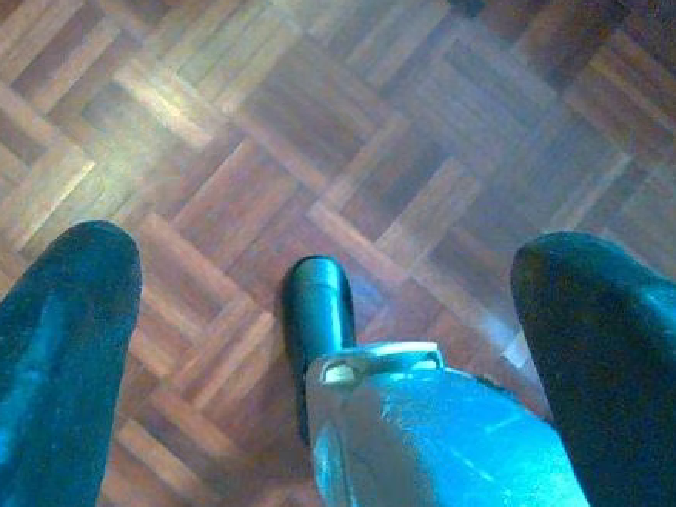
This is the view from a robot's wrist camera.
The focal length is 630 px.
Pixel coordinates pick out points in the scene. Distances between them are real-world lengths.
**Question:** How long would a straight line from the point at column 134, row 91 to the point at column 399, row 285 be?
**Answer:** approx. 34.7 centimetres

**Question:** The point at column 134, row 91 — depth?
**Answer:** approx. 63.5 centimetres

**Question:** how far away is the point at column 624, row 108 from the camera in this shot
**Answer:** approx. 69.2 centimetres

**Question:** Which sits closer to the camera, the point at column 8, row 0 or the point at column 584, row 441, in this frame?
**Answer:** the point at column 584, row 441

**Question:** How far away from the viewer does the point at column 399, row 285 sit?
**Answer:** approx. 66.5 centimetres

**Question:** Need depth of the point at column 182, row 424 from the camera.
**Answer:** approx. 64.2 centimetres

